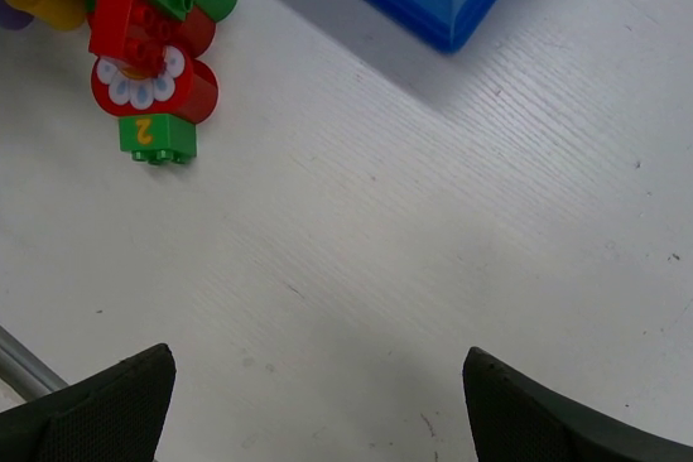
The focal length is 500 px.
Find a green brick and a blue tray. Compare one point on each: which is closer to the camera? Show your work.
Green brick: pixel (155, 138), depth ≈ 27.1 cm
Blue tray: pixel (444, 18), depth ≈ 23.4 cm
Depths: 23.4 < 27.1
Closer: blue tray
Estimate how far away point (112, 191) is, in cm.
31.6
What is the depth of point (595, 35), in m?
0.250
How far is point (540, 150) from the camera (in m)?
0.262
